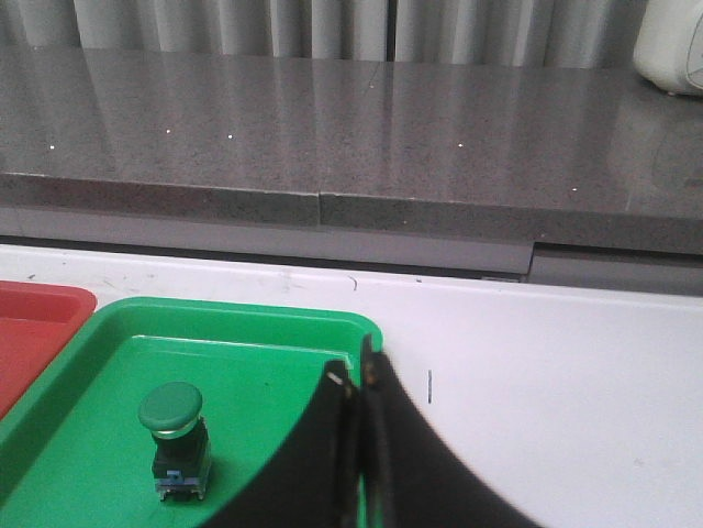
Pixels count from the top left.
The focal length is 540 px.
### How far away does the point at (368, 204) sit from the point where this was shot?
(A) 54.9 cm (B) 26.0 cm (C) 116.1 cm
A

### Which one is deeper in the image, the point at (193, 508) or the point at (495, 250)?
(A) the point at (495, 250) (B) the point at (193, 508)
A

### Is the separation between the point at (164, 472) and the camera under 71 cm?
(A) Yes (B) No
A

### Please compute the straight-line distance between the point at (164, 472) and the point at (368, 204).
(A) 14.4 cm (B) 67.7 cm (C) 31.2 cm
C

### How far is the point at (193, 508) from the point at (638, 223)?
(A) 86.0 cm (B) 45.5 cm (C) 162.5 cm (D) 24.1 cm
B

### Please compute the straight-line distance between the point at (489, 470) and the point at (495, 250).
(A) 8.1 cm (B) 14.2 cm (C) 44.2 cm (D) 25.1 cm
D

